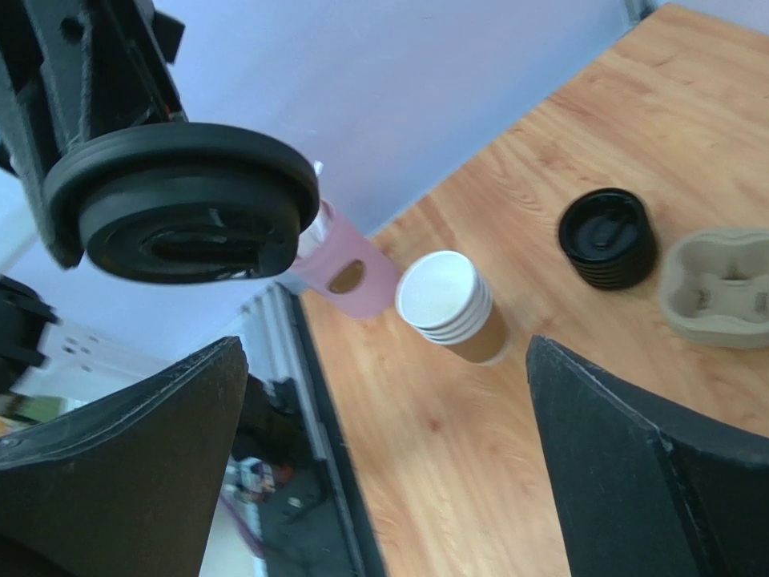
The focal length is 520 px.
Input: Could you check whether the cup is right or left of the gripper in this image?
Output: right
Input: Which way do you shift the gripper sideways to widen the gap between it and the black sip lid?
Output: left
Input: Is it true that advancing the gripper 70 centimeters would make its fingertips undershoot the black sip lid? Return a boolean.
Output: false
